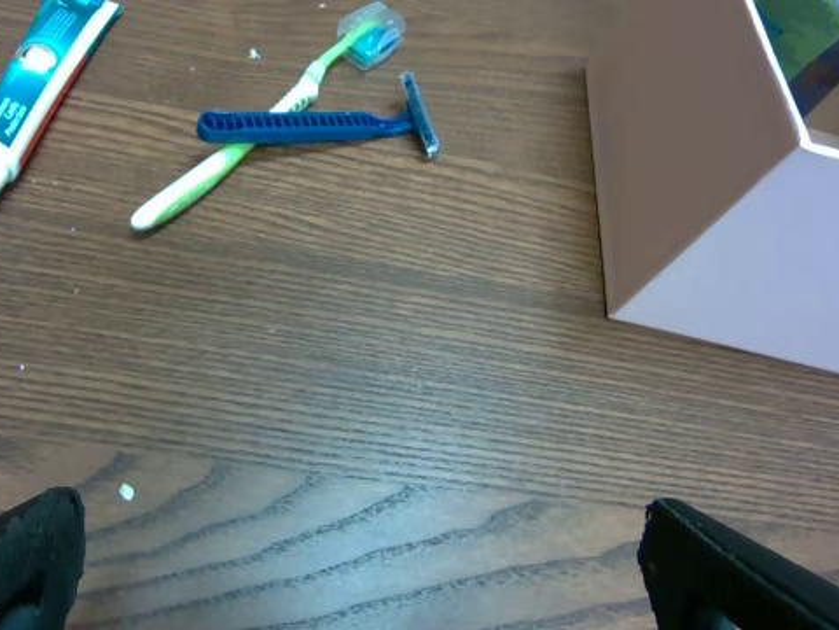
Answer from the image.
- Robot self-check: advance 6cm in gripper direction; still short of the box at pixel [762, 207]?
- yes
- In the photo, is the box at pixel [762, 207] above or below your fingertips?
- In the photo, the box at pixel [762, 207] is above the fingertips.
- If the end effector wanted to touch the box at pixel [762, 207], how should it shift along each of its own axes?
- Go 127mm right, 25mm up and 106mm forward.
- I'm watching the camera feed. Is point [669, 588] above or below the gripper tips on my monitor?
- In the shot, point [669, 588] is below the gripper tips.
